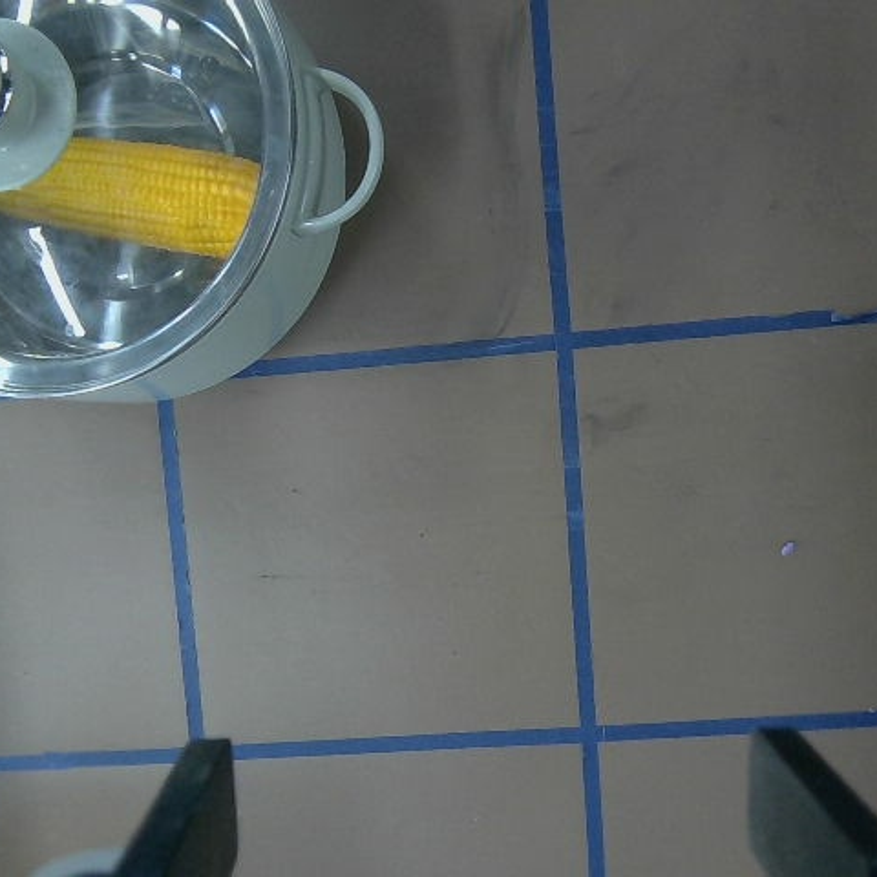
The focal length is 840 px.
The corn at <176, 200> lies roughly 13.2 inches from the fingertips.
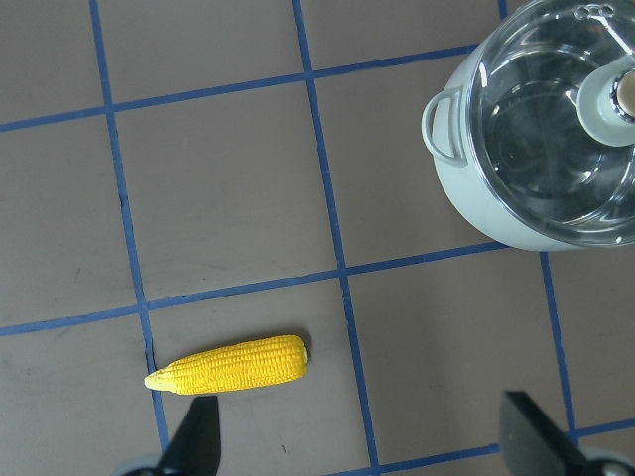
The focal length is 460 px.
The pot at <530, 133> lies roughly 16.8 inches from the fingertips.
